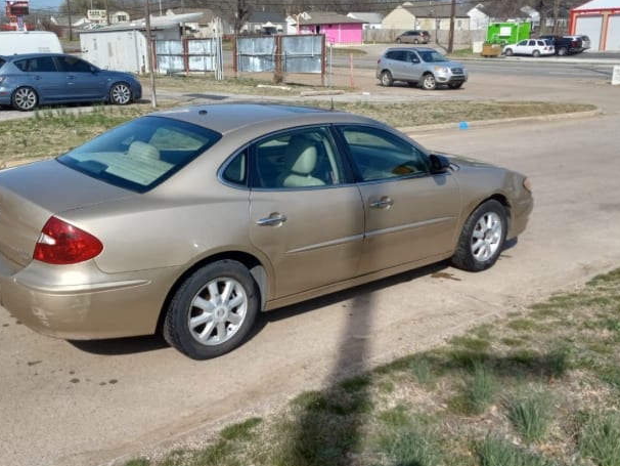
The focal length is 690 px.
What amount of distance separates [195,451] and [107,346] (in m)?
1.42

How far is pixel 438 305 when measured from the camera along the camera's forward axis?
212 inches

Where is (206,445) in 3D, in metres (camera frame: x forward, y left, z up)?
(3.32, 0.51, -1.03)

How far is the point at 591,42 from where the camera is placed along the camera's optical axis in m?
70.1

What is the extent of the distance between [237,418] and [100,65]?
3589cm

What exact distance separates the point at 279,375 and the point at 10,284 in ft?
5.44

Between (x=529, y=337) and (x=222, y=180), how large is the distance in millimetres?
2293

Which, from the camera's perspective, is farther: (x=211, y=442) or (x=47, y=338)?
(x=47, y=338)

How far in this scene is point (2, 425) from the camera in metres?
3.45

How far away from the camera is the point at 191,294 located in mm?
4053

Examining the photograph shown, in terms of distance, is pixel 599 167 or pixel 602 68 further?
pixel 602 68

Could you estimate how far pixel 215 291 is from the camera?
4.20 meters

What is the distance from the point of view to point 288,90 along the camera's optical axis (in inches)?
981

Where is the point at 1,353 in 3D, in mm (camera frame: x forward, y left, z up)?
(4236, 1952, -764)

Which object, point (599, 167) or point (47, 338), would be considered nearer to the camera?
point (47, 338)

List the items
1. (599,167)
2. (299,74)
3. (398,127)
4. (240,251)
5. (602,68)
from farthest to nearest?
1. (602,68)
2. (299,74)
3. (398,127)
4. (599,167)
5. (240,251)

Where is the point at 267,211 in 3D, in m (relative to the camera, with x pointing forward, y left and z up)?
(4.37, 0.27, 0.14)

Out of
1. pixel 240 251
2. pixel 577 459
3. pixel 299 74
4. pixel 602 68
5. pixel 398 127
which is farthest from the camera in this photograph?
pixel 602 68

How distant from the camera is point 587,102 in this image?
22.8 meters

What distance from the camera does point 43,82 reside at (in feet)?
58.8

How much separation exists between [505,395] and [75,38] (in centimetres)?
7494

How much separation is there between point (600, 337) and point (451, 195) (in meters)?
1.57

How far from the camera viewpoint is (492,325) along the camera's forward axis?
492 cm
